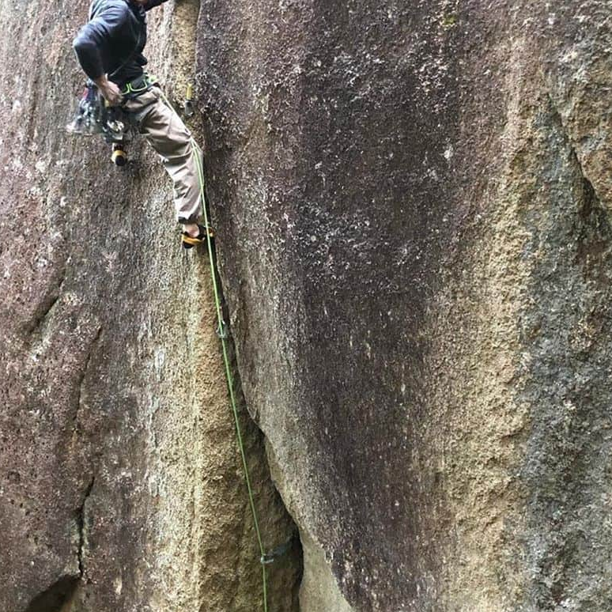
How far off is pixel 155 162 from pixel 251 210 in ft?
2.71

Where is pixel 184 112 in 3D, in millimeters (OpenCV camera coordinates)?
(-628, -1002, 4457)

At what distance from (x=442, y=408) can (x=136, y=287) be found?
7.25 feet

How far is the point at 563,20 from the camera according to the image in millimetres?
2568

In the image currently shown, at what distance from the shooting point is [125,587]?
4.72 meters

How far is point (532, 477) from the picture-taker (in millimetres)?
2813

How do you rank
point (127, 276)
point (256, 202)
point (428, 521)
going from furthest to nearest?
point (127, 276)
point (256, 202)
point (428, 521)

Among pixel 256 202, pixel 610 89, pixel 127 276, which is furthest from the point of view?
pixel 127 276

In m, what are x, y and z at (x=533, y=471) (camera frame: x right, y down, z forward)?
(0.76, 0.55, 2.81)

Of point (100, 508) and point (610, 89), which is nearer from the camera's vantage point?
point (610, 89)

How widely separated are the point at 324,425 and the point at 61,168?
2.49 meters

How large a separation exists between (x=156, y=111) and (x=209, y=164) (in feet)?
1.18

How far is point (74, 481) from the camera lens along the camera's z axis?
4.96 metres

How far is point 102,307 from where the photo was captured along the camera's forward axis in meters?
4.85

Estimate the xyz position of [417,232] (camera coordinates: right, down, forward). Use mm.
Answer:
(406, -268, 3076)

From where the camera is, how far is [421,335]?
121 inches

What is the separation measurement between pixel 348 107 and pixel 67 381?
8.44 ft

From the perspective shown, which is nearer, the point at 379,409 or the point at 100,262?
the point at 379,409

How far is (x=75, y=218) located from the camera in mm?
5007

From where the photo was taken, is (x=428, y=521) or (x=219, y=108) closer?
(x=428, y=521)

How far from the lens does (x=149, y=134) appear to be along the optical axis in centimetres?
421

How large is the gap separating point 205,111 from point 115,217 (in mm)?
899

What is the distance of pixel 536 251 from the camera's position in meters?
2.74
